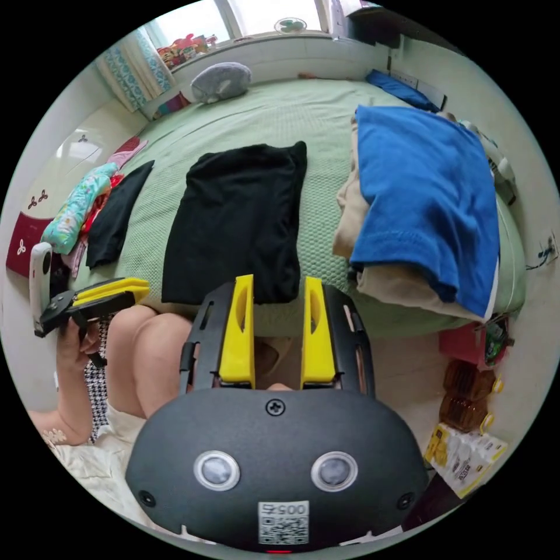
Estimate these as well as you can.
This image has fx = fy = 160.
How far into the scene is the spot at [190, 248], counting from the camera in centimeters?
24.7 cm
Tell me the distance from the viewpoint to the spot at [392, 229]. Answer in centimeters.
7.7 cm
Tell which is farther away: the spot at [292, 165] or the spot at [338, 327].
the spot at [292, 165]
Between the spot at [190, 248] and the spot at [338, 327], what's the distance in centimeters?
26.1 cm
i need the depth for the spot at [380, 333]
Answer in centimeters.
23.5 cm
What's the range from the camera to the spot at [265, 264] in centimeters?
22.1 cm
